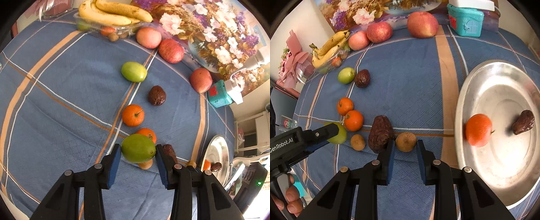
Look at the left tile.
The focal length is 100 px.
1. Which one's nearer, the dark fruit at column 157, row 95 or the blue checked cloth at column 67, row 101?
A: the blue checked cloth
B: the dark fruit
A
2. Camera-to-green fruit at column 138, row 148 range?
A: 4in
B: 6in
A
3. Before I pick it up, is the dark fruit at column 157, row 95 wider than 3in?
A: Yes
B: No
B
